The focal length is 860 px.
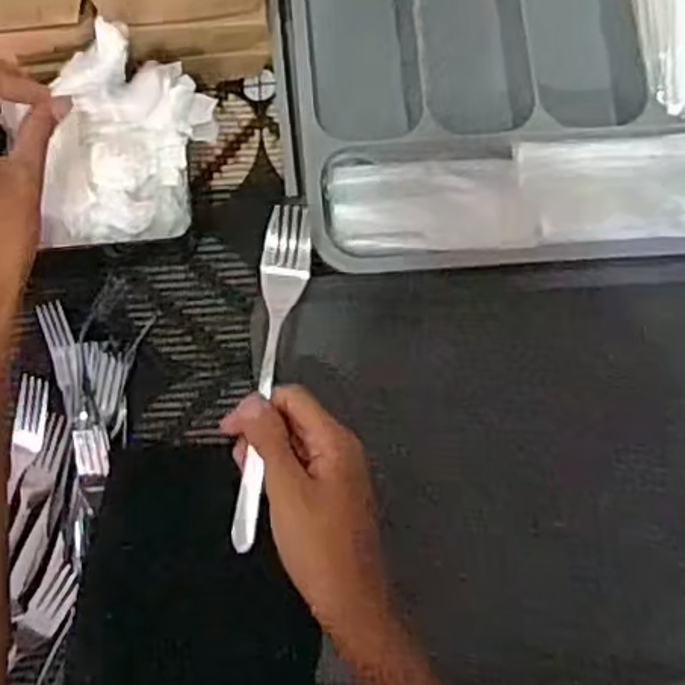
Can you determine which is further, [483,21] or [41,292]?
[483,21]

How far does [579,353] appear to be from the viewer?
0.64 meters

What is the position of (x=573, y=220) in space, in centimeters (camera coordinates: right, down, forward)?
(15.1, -8.3, 60.2)

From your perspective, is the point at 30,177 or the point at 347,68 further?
the point at 347,68

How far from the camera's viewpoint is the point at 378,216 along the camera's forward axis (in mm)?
604

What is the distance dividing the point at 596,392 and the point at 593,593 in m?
0.14

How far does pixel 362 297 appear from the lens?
61.3 centimetres

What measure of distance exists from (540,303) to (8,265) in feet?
1.23

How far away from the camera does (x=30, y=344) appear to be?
0.57m

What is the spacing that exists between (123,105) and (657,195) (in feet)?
1.19

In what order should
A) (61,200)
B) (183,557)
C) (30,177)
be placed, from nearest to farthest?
1. (30,177)
2. (61,200)
3. (183,557)

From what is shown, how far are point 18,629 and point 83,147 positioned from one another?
0.32 m

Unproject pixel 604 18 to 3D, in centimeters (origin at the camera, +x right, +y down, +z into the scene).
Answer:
(19.2, -24.3, 66.6)

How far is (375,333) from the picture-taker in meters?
0.62

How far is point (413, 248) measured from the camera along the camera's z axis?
0.60 metres

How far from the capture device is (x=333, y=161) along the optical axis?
1.968ft

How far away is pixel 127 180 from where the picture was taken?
1.773 feet

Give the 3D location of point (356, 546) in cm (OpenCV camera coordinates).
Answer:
(0.5, 10.4, 45.9)

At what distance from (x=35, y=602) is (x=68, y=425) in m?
0.12

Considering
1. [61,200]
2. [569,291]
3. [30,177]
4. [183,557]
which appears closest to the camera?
[30,177]

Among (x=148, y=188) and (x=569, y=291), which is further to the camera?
(x=569, y=291)

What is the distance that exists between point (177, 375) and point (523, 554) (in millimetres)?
267

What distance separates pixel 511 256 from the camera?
60.2cm
